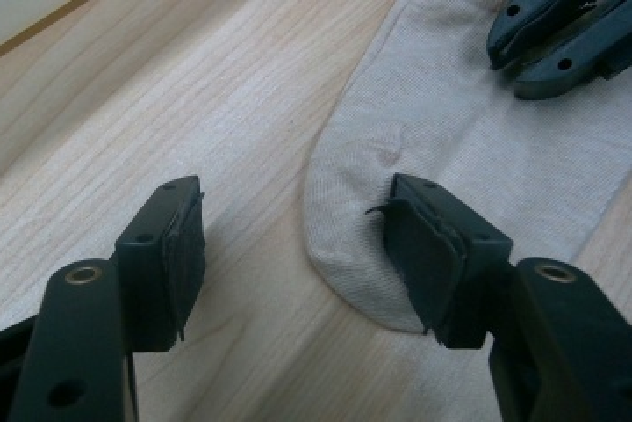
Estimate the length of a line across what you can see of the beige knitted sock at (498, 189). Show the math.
Physical span ≈ 8.4 cm
Edges: (338, 106), (587, 236)
Span in the image = sqrt((587 - 338)^2 + (236 - 106)^2) = 281 px
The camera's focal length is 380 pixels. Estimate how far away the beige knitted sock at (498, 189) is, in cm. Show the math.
Distance from the camera = focal length * physical span / span in the image = 380 * 8.4 / 281 = 11.4 cm
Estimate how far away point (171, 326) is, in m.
0.073
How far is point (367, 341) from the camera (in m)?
0.100
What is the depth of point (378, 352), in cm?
9.9
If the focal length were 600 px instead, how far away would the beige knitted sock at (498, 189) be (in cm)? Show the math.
Distance from the camera = focal length * physical span / span in the image = 600 * 8.4 / 281 = 17.9 cm
